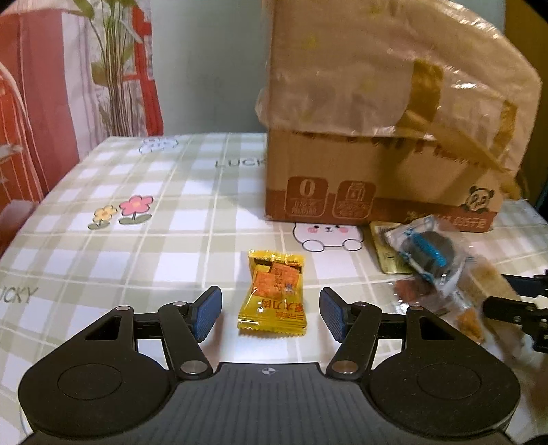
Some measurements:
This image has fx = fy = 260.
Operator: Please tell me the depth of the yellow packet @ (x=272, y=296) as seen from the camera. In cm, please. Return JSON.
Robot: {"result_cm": 16.6}
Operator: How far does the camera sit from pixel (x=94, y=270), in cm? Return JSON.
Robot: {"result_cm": 18.7}
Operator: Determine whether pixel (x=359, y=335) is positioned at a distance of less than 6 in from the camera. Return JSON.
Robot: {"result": true}
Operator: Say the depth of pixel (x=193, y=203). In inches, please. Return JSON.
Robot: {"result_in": 10.5}
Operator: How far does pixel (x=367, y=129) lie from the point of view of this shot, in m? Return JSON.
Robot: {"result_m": 0.174}
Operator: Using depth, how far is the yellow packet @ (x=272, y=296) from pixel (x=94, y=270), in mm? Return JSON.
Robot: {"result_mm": 159}
